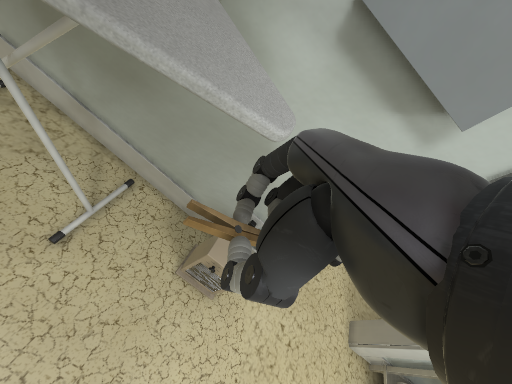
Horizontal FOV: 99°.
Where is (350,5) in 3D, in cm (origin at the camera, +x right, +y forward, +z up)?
(19.7, 46.0, 38.9)

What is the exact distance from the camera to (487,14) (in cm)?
34.2

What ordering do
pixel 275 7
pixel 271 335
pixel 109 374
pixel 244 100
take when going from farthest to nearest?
pixel 271 335 > pixel 109 374 > pixel 275 7 > pixel 244 100

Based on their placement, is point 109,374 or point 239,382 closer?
point 109,374

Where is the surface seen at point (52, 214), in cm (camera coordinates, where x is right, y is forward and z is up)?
(-77.0, 83.4, -8.5)

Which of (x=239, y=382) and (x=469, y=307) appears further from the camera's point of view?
(x=239, y=382)

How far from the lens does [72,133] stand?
1.00 m

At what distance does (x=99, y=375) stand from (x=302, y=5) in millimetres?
1208

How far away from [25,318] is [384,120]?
1.20 meters

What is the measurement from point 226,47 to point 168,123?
548 millimetres

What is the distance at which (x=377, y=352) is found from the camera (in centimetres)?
131.6

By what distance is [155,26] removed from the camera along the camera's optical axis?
0.938 feet

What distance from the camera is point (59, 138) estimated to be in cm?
96.4

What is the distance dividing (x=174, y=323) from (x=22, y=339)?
45.2cm

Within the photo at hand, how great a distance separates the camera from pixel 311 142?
0.10 m

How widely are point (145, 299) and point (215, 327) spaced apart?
336 mm

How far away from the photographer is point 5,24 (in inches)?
33.08

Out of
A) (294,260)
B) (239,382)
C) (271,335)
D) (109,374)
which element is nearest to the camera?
(294,260)

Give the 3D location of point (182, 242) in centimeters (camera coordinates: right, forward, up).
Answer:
(-36.1, 108.1, -24.8)

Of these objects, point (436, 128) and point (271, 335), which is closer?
point (436, 128)

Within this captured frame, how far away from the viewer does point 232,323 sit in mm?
1049

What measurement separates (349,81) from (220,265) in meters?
0.71

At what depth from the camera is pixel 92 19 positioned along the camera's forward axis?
24.2 cm
